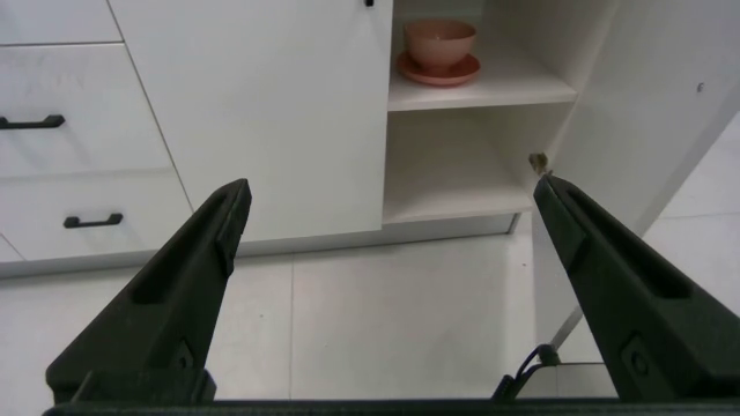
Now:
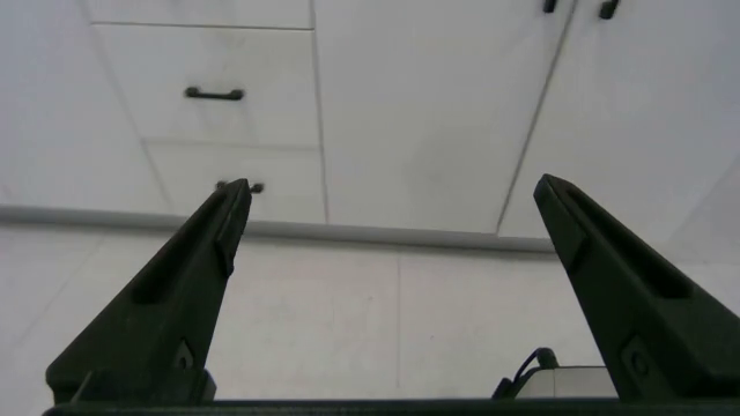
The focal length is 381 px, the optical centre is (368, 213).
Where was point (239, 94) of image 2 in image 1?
[58, 120]
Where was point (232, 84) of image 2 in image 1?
[46, 110]
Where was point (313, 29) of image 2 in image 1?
[124, 41]
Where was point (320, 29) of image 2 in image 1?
[130, 40]
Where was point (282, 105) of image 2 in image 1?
[113, 127]
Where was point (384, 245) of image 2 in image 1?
[275, 259]
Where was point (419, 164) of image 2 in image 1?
[283, 173]
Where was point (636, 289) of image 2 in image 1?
on the gripper
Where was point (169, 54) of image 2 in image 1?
out of view
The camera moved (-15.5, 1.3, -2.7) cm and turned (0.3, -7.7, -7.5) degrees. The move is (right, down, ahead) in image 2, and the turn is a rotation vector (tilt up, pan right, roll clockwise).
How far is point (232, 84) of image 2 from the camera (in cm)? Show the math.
Same point in image 1: (46, 110)
Lens distortion: small
Without the rotation = (46, 110) rotated by (-0.3, 7.7, 7.5) degrees = (139, 87)
Parallax in x = 139 - 232 = -93 px
Pixels from centre = 139 - 368 = -229 px
Depth = (focal length * move right - pixels from centre * move ahead) / parallax = (381 * (-15.5) - (-229) * (-2.7)) / (-93) = (-5905.5 - 618.3) / (-93) = -6523.8 / (-93) = 70.1 cm
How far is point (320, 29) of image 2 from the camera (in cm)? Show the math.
Same point in image 1: (130, 40)
Lens distortion: small
Without the rotation = (130, 40) rotated by (-0.3, 7.7, 7.5) degrees = (218, 29)
Parallax in x = 218 - 320 = -102 px
Pixels from centre = 218 - 368 = -150 px
Depth = (focal length * move right - pixels from centre * move ahead) / parallax = (381 * (-15.5) - (-150) * (-2.7)) / (-102) = (-5905.5 - 405) / (-102) = -6310.5 / (-102) = 61.9 cm
